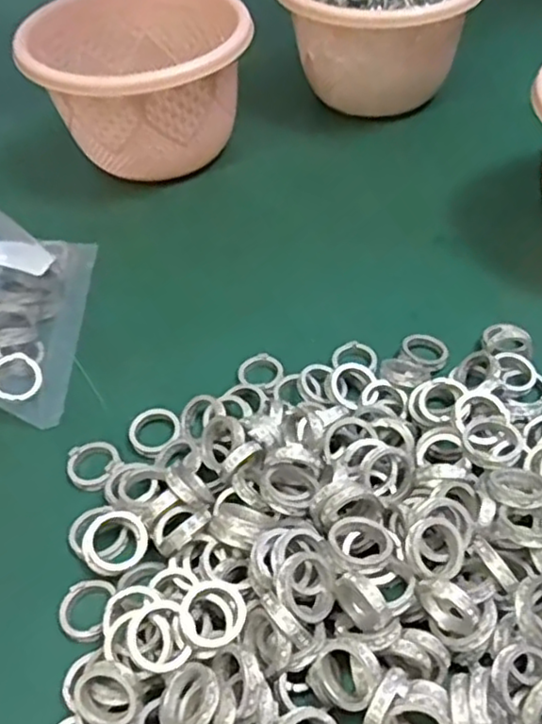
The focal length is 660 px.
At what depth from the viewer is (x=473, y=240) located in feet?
1.33

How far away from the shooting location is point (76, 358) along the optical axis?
374 mm

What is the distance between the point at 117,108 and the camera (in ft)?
1.39

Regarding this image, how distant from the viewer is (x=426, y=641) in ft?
0.76

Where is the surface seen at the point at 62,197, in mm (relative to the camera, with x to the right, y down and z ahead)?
(-146, -115, 485)

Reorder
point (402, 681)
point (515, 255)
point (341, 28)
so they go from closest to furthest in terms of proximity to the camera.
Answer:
point (402, 681) < point (515, 255) < point (341, 28)

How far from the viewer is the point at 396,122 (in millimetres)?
509

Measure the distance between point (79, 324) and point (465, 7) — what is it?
0.33 m

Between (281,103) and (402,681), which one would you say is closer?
(402,681)

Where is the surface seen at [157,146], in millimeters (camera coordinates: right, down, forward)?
(-73, -140, 448)

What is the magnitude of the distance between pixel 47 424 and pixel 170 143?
209 mm

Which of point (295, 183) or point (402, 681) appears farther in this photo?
point (295, 183)

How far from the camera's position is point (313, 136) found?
1.658 ft

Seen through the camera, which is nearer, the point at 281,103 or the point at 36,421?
the point at 36,421

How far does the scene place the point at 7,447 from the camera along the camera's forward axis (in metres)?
0.34

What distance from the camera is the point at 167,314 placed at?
39.4 centimetres

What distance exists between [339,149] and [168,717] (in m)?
0.40

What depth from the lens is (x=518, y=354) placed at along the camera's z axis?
333 mm

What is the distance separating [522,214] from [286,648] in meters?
0.30

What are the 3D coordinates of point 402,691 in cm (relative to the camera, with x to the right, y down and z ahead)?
(4.5, 11.2, 21.6)

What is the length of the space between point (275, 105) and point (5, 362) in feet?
1.01

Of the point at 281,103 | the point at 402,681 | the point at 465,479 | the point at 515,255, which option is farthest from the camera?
the point at 281,103

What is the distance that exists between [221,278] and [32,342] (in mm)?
113
